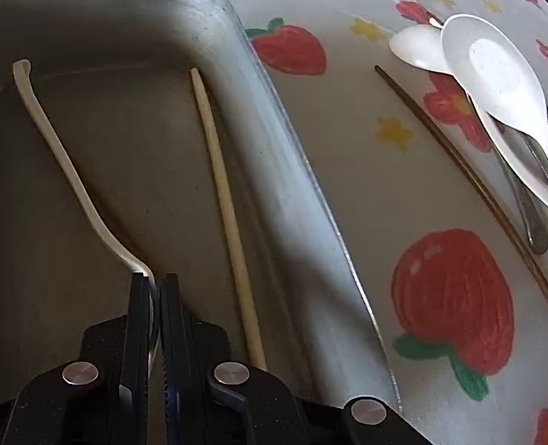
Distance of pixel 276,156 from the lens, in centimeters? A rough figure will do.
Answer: 16 centimeters.
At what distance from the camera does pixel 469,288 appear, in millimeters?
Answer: 203 millimeters.
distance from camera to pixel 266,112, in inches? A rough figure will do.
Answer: 6 inches.
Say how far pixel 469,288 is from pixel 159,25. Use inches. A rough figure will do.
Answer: 8 inches.
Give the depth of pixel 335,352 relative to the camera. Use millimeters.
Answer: 143 millimeters.
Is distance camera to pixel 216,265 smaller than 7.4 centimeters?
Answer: No.
